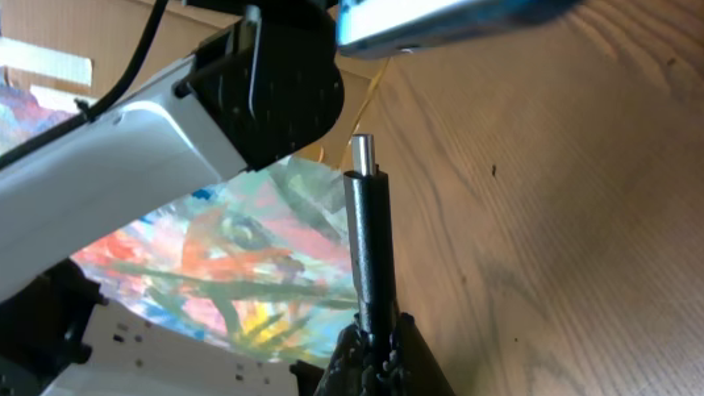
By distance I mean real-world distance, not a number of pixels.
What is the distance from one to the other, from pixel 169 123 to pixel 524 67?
0.372m

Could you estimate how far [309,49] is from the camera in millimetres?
189

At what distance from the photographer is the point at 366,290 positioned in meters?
0.088

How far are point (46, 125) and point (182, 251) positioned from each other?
0.406 meters

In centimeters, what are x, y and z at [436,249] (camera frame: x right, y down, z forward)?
(10.4, 6.3, 51.9)

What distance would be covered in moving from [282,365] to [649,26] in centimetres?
42.6

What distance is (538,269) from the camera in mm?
365

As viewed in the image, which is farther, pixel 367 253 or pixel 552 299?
pixel 552 299

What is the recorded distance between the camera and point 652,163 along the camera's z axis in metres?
0.291

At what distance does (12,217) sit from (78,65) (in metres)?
0.694

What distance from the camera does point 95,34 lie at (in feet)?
2.447

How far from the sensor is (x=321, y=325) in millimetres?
1302

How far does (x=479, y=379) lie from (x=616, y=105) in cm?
27.2

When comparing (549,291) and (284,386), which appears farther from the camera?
(284,386)

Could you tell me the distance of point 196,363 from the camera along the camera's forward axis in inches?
13.88

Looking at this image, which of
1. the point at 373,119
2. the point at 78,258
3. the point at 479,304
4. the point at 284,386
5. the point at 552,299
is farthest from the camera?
the point at 78,258

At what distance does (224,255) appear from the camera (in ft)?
3.641

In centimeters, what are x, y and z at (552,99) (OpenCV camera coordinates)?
(18.9, -9.3, 39.4)

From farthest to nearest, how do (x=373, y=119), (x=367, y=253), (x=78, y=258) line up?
(x=78, y=258) → (x=373, y=119) → (x=367, y=253)

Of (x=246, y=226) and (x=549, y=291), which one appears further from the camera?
(x=246, y=226)

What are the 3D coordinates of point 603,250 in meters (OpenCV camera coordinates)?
(0.190, 0.040, 0.313)

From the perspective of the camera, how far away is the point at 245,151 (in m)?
0.212

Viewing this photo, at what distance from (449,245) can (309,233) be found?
63.9 cm
